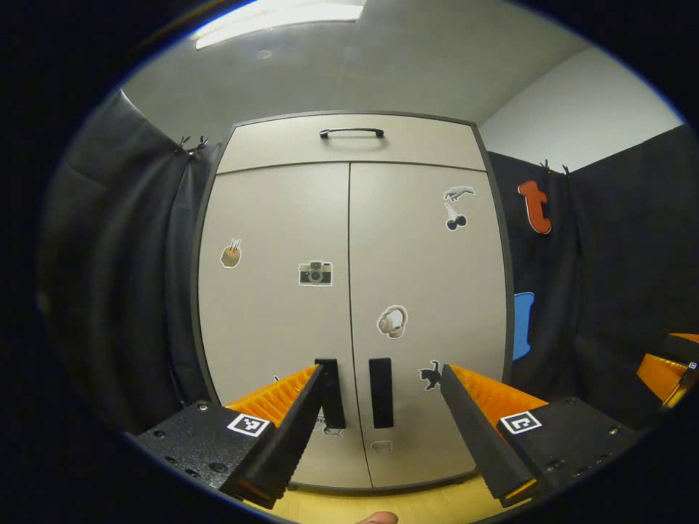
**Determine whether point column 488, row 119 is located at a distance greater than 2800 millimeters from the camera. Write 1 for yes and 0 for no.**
0

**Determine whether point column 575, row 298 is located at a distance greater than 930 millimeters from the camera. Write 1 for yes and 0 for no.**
0

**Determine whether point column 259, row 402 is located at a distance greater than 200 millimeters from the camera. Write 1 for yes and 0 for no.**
0

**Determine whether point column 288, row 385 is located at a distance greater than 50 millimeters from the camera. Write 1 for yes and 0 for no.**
1

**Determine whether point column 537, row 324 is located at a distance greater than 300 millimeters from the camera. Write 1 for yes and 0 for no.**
1

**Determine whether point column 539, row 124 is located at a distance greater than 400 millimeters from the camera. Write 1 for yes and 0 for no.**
1

